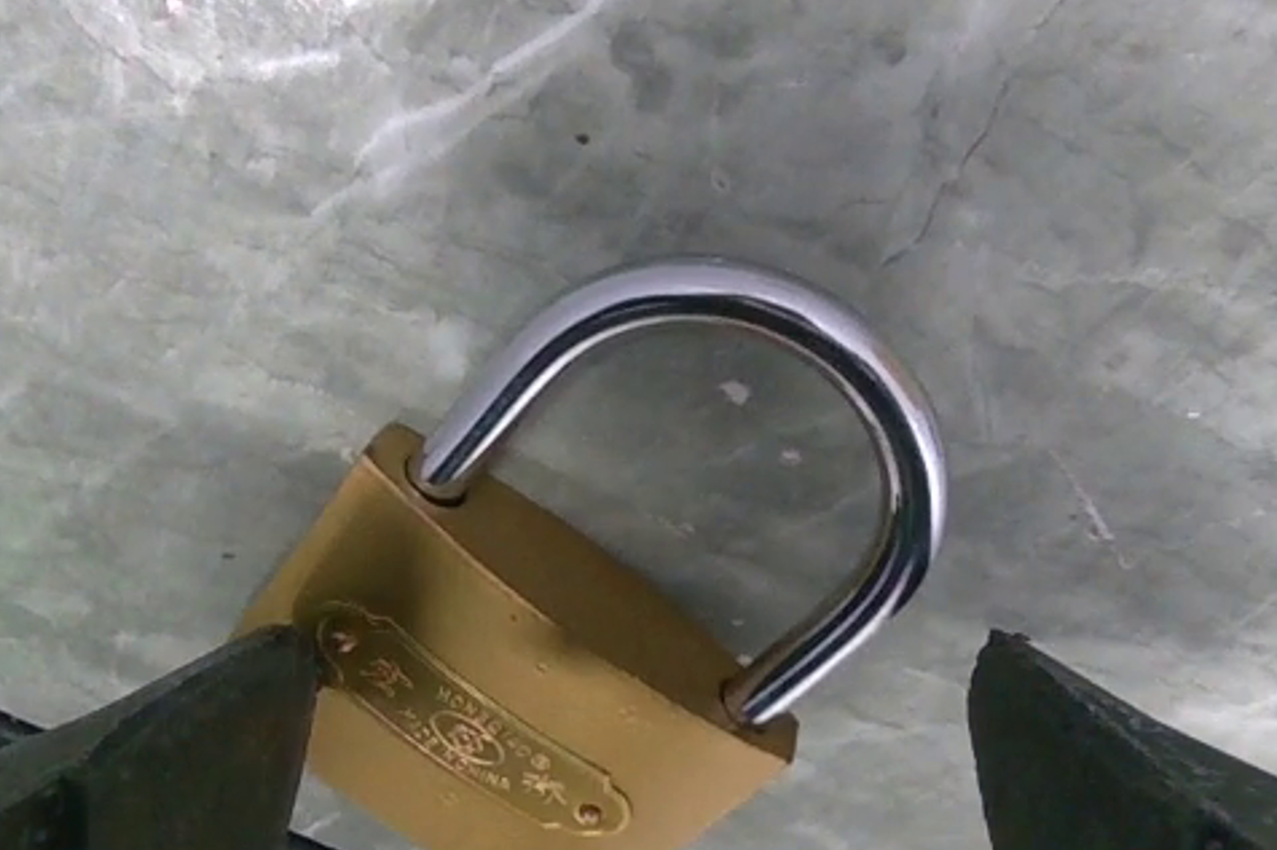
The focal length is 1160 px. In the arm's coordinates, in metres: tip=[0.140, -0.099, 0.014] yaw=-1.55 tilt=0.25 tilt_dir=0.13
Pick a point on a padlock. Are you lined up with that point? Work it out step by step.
Padlock: pixel (543, 730)
Spot straight below the gripper: (639, 647)
Offset right in the image ≈ -0.012 m
Offset up in the image ≈ -0.011 m
Image right, in the arm's axes = (cos(yaw), sin(yaw)) = (cos(-1.55), sin(-1.55)) = (0.021, -1.000)
Image up, in the arm's axes = (-sin(yaw), cos(yaw)) = (1.000, 0.021)
Move = offset right · image right + offset up · image up = -0.012 · (0.021, -1.000) + (-0.011) · (1.000, 0.021) = (-0.011, 0.012) m
Target = tip + move = (0.140, -0.099) + (-0.011, 0.012) = (0.129, -0.087) m
Distance to move = √((-0.011)² + 0.012²) = 0.016 m
Lined up (within 0.02 m)? 0.016 < 0.02, so yes
